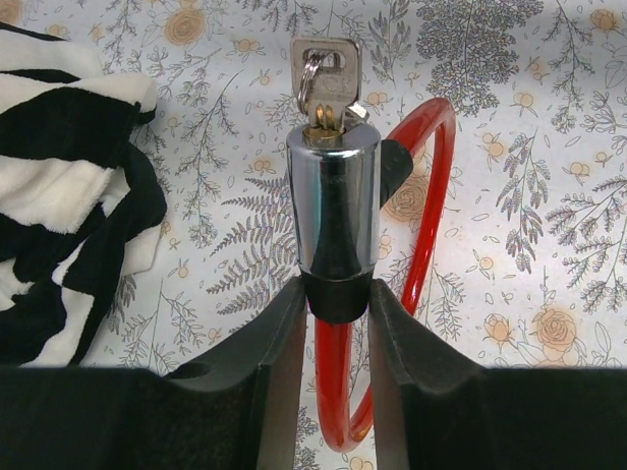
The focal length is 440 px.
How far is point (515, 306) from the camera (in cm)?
31.0
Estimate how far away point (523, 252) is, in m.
0.318
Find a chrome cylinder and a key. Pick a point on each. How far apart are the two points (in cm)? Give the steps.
Chrome cylinder: pixel (335, 159), depth ≈ 10.6 cm
Key: pixel (326, 85), depth ≈ 10.6 cm
Difference in the image plane ≈ 1.8 cm
Depth difference = 10.6 - 10.6 = 0.0 cm
Total distance = sqrt(difference in the image plane^2 + depth difference^2) = sqrt(1.8^2 + 0.0^2) = 1.8 cm
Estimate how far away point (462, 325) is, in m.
0.313
